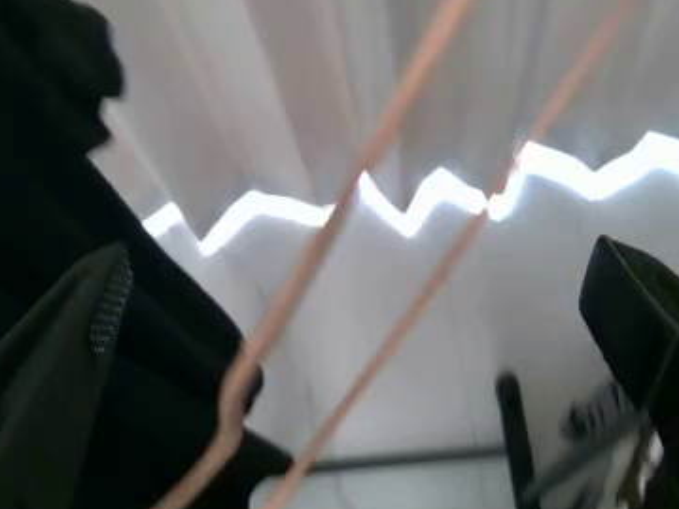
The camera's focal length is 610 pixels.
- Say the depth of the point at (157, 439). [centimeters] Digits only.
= 47.9
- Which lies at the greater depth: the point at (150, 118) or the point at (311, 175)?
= point at (311, 175)
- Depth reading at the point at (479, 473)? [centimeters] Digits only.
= 103.1
